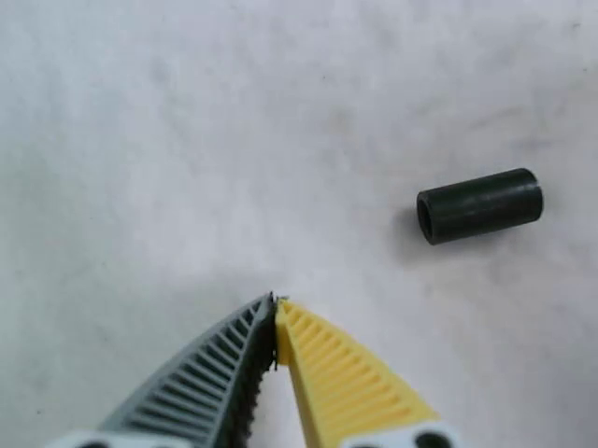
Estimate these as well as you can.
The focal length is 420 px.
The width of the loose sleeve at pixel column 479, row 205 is 1.7 cm.
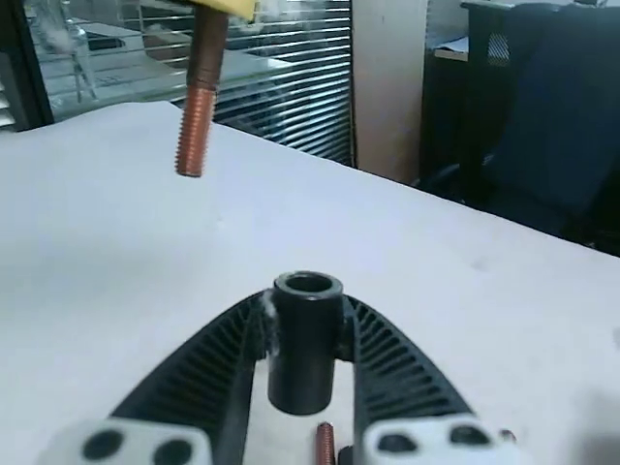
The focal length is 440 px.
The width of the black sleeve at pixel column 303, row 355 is 2.0 cm.
